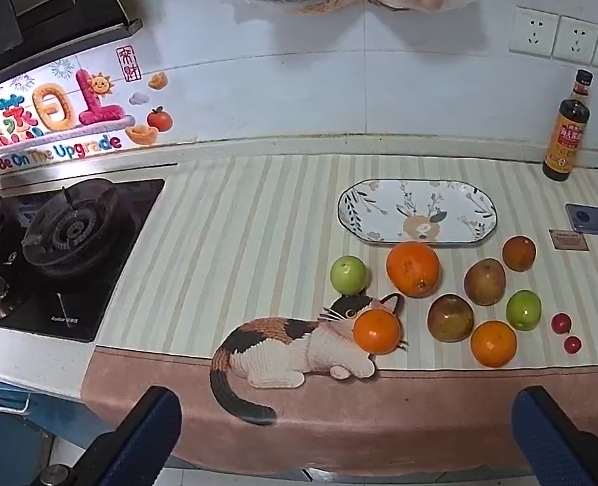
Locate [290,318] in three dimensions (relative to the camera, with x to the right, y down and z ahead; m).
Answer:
(-0.013, 0.109, 0.586)

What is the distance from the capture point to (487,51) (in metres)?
0.617

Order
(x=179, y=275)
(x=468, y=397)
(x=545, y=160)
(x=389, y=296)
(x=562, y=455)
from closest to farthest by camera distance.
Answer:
(x=562, y=455), (x=468, y=397), (x=389, y=296), (x=179, y=275), (x=545, y=160)

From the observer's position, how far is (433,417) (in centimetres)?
45.6

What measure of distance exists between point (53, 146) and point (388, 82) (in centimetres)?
82.9

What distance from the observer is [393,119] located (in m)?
0.768

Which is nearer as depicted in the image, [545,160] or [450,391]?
[450,391]

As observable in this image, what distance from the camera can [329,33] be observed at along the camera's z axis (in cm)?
65.0

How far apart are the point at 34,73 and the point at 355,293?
33.83 inches

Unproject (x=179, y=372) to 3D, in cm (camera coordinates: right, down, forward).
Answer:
(-17.6, 18.3, 54.8)

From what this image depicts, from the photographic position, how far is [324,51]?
67.7cm

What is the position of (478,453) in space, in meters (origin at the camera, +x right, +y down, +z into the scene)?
(0.257, 0.306, 0.489)

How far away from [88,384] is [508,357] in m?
0.619

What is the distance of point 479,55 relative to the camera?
628 millimetres

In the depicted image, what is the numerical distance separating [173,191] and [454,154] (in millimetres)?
594

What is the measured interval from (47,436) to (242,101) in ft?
4.522

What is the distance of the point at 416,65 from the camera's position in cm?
67.2

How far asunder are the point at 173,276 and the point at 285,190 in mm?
266

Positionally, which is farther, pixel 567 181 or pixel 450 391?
pixel 567 181

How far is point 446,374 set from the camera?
0.492 metres

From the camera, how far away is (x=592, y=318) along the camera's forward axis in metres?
0.503

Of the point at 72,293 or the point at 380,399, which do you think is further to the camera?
the point at 72,293

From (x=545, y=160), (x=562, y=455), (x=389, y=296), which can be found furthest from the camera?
(x=545, y=160)
